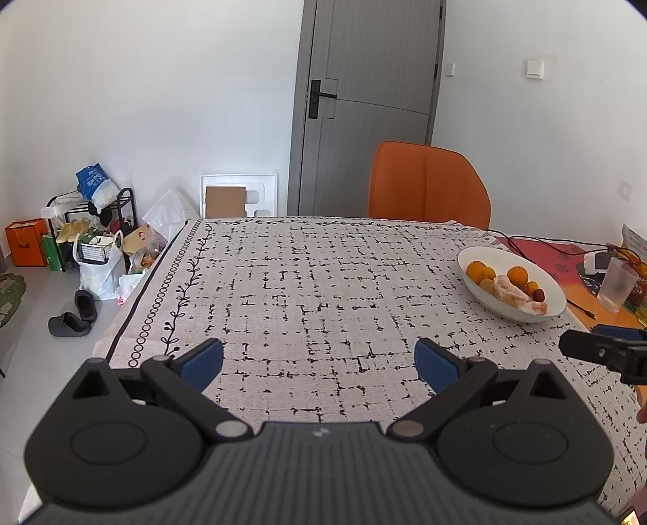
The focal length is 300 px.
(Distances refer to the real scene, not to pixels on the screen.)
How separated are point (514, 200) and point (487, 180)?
0.725 ft

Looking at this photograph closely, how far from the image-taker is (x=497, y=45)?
97.2 centimetres

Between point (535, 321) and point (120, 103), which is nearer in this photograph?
point (535, 321)

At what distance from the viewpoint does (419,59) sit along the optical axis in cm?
146.9

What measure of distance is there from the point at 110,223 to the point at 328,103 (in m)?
1.53

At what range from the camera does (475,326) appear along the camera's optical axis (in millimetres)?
360

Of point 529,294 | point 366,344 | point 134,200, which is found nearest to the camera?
point 366,344

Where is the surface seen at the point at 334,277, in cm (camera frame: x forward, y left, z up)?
(42.8, -1.9, -1.1)

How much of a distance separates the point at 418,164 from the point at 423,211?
0.16 metres

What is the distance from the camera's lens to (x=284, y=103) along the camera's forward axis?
1528 mm

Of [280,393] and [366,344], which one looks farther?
[366,344]

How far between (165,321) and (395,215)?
0.72m

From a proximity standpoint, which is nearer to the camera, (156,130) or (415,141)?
(156,130)

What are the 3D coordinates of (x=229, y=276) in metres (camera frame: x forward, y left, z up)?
(0.414, 0.130, -0.009)

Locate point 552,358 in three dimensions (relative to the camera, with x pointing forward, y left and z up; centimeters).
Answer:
(30.5, -31.4, -12.1)

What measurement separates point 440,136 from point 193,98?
59.23 inches

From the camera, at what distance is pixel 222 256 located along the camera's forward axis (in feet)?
1.51

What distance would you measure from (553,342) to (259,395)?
40.6 cm

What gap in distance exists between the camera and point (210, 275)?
413 millimetres

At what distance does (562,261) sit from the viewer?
0.61 metres

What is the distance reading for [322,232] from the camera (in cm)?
57.2

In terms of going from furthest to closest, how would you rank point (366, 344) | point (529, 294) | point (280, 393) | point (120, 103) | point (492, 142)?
1. point (120, 103)
2. point (492, 142)
3. point (529, 294)
4. point (366, 344)
5. point (280, 393)

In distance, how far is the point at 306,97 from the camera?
152.2 centimetres
